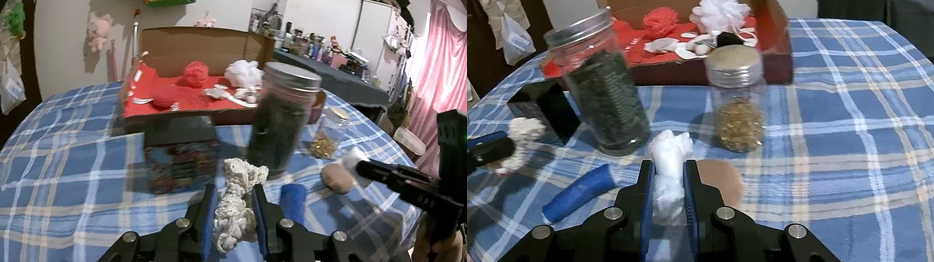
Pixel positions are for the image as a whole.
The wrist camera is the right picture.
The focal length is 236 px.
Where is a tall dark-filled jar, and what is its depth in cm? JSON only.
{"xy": [604, 90], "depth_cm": 18.1}
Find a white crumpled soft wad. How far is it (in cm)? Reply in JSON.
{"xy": [669, 169], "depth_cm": 11.5}
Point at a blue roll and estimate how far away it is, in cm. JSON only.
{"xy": [581, 196], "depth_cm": 17.4}
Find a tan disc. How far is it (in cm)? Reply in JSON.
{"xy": [722, 173], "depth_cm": 16.4}
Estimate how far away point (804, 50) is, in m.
0.291
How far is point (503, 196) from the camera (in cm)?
20.1
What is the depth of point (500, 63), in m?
1.184
